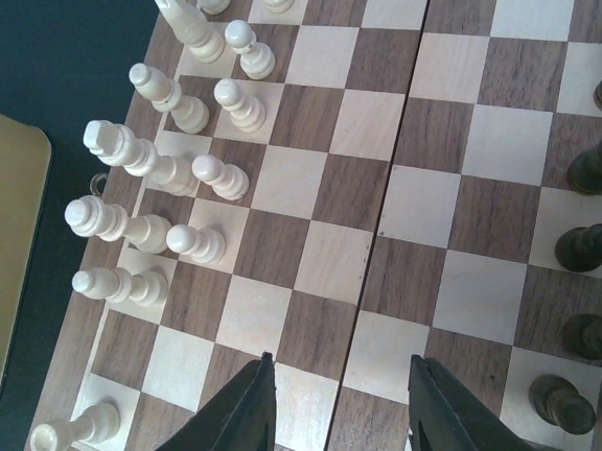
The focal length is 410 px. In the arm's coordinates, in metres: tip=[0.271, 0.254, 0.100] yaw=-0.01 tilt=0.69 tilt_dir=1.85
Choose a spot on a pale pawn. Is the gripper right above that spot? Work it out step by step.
Pale pawn: pixel (256, 55)
Spot straight below the gripper: (379, 358)
Offset right in the picture ≈ -0.051 m
Offset up in the picture ≈ 0.131 m
Picture right, in the arm's axes = (cos(yaw), sin(yaw)) = (cos(-0.01), sin(-0.01)) = (1.000, -0.010)
Picture up, in the arm's axes = (-sin(yaw), cos(yaw)) = (0.010, 1.000)
Move = offset right * picture right + offset up * picture up = -0.051 * (1.000, -0.010) + 0.131 * (0.010, 1.000) = (-0.050, 0.132) m
Goal = tip + move = (0.271, 0.254) + (-0.050, 0.132) = (0.221, 0.386) m
Length of the move = sqrt((-0.050)^2 + 0.132^2) = 0.141 m
Lined up (within 0.02 m)? 0.141 >= 0.02, so no
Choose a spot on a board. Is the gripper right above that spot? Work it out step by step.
Board: pixel (408, 207)
Spot straight below the gripper: (379, 358)
Offset right in the picture ≈ 0.012 m
Offset up in the picture ≈ 0.059 m
Picture right, in the arm's axes = (cos(yaw), sin(yaw)) = (cos(-0.01), sin(-0.01)) = (1.000, -0.010)
Picture up, in the arm's axes = (-sin(yaw), cos(yaw)) = (0.010, 1.000)
Move = offset right * picture right + offset up * picture up = 0.012 * (1.000, -0.010) + 0.059 * (0.010, 1.000) = (0.013, 0.059) m
Goal = tip + move = (0.271, 0.254) + (0.013, 0.059) = (0.284, 0.313) m
Length of the move = sqrt(0.013^2 + 0.059^2) = 0.060 m
Lined up (within 0.02 m)? 0.060 >= 0.02, so no
